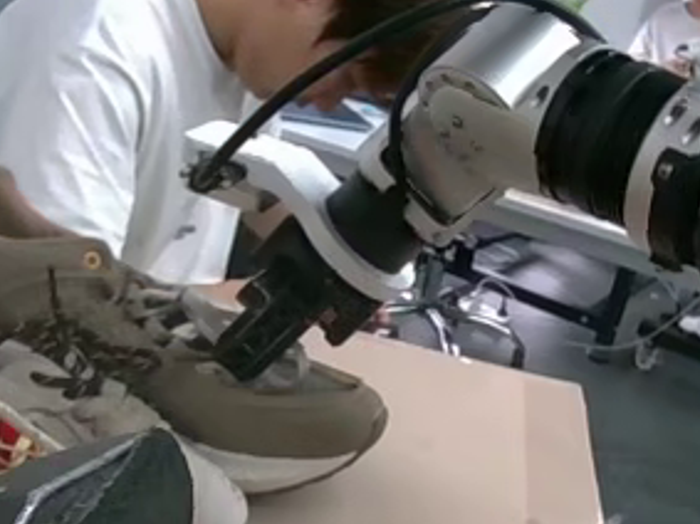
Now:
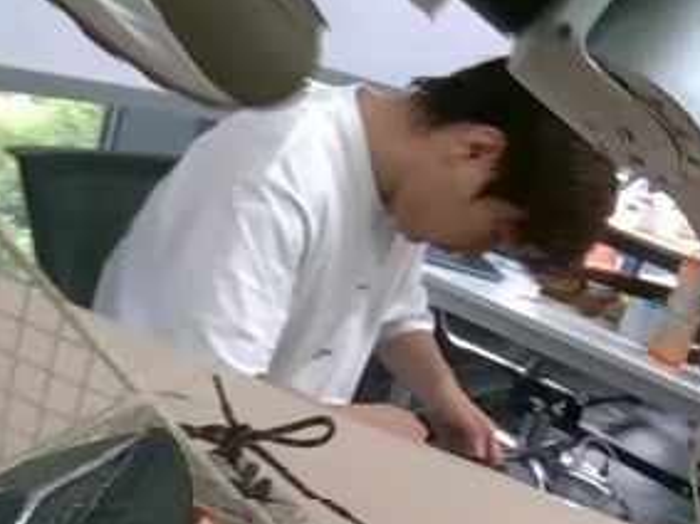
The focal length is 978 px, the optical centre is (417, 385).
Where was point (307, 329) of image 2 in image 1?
[160, 209]
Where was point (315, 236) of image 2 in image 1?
[149, 105]
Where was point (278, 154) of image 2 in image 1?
[93, 17]
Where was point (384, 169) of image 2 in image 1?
[216, 21]
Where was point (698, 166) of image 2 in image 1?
moved
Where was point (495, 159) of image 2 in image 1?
out of view
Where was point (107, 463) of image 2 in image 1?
on the gripper
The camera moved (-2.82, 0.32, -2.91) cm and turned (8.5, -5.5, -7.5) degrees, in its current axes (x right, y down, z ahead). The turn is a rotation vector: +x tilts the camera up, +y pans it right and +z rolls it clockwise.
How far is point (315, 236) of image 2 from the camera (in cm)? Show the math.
Match in image 1: (149, 105)
Lens distortion: small
With the camera's turn undone = (149, 105) rotated by (-8.5, 5.5, 7.5) degrees = (282, 236)
Disparity in x = 282 - 315 = -33 px
Pixels from centre = 282 - 417 = -135 px
Depth = (focal length × move right - pixels from centre × move ahead) / disparity = (978 × (-2.82) - (-135) × (-2.91)) / (-33) = (-2757.96 - 392.85) / (-33) = -3150.81 / (-33) = 95.5 cm
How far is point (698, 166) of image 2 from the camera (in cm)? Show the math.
Match in image 1: it moved, so can't triangulate
Depth by eye ≈ 27.5 cm
